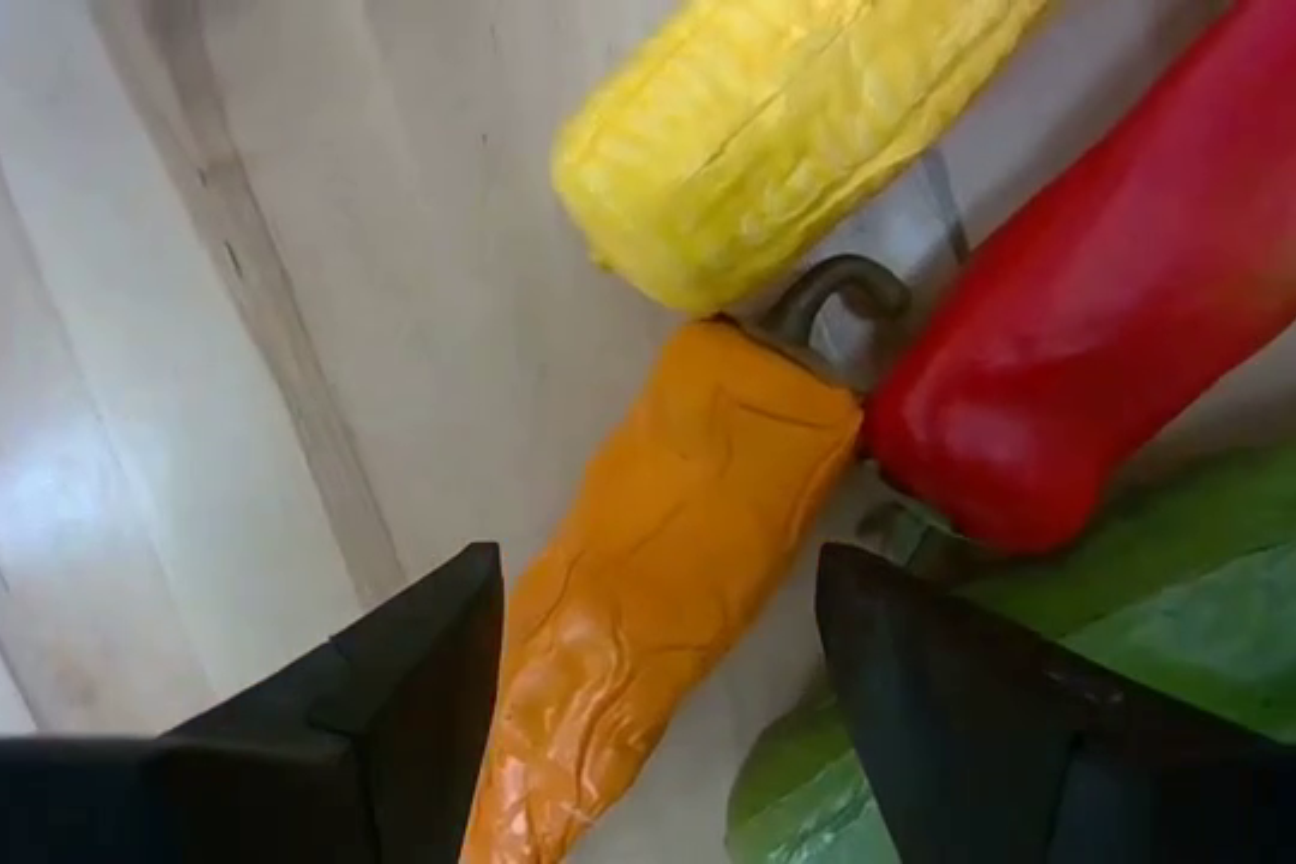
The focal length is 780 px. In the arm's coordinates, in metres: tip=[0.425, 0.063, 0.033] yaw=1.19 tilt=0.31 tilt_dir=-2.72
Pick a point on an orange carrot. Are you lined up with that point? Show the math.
Orange carrot: pixel (644, 565)
Spot straight below the gripper: (672, 557)
Offset right in the image ≈ -0.005 m
Offset up in the image ≈ -0.001 m
Image right, in the arm's axes = (cos(yaw), sin(yaw)) = (cos(1.19), sin(1.19)) = (0.372, 0.928)
Image up, in the arm's axes = (-sin(yaw), cos(yaw)) = (-0.928, 0.372)
Move = offset right * image right + offset up * image up = -0.005 * (0.372, 0.928) + (-0.001) * (-0.928, 0.372) = (-0.001, -0.005) m
Goal = tip + move = (0.425, 0.063) + (-0.001, -0.005) = (0.424, 0.058) m
Length of the move = sqrt((-0.001)^2 + (-0.005)^2) = 0.005 m
Lined up (within 0.02 m)? 0.005 < 0.02, so yes
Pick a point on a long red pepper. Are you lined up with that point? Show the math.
Long red pepper: pixel (1117, 274)
Spot straight below the gripper: (672, 557)
Offset right in the image ≈ 0.056 m
Offset up in the image ≈ 0.041 m
Image right, in the arm's axes = (cos(yaw), sin(yaw)) = (cos(1.19), sin(1.19)) = (0.372, 0.928)
Image up, in the arm's axes = (-sin(yaw), cos(yaw)) = (-0.928, 0.372)
Move = offset right * image right + offset up * image up = 0.056 * (0.372, 0.928) + 0.041 * (-0.928, 0.372) = (-0.017, 0.067) m
Goal = tip + move = (0.425, 0.063) + (-0.017, 0.067) = (0.408, 0.130) m
Length of the move = sqrt((-0.017)^2 + 0.067^2) = 0.069 m
Lined up (within 0.02 m)? 0.069 >= 0.02, so no
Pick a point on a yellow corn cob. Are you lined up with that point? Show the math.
Yellow corn cob: pixel (781, 121)
Spot straight below the gripper: (672, 557)
Offset right in the image ≈ 0.014 m
Offset up in the image ≈ 0.061 m
Image right, in the arm's axes = (cos(yaw), sin(yaw)) = (cos(1.19), sin(1.19)) = (0.372, 0.928)
Image up, in the arm's axes = (-sin(yaw), cos(yaw)) = (-0.928, 0.372)
Move = offset right * image right + offset up * image up = 0.014 * (0.372, 0.928) + 0.061 * (-0.928, 0.372) = (-0.051, 0.036) m
Goal = tip + move = (0.425, 0.063) + (-0.051, 0.036) = (0.374, 0.099) m
Length of the move = sqrt((-0.051)^2 + 0.036^2) = 0.062 m
Lined up (within 0.02 m)? 0.062 >= 0.02, so no
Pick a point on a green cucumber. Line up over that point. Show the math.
Green cucumber: pixel (1222, 620)
Spot straight below the gripper: (672, 557)
Offset right in the image ≈ 0.073 m
Offset up in the image ≈ -0.004 m
Image right, in the arm's axes = (cos(yaw), sin(yaw)) = (cos(1.19), sin(1.19)) = (0.372, 0.928)
Image up, in the arm's axes = (-sin(yaw), cos(yaw)) = (-0.928, 0.372)
Move = offset right * image right + offset up * image up = 0.073 * (0.372, 0.928) + (-0.004) * (-0.928, 0.372) = (0.031, 0.066) m
Goal = tip + move = (0.425, 0.063) + (0.031, 0.066) = (0.456, 0.129) m
Length of the move = sqrt(0.031^2 + 0.066^2) = 0.073 m
Lined up before the move (within 0.02 m)? 0.073 >= 0.02, so no
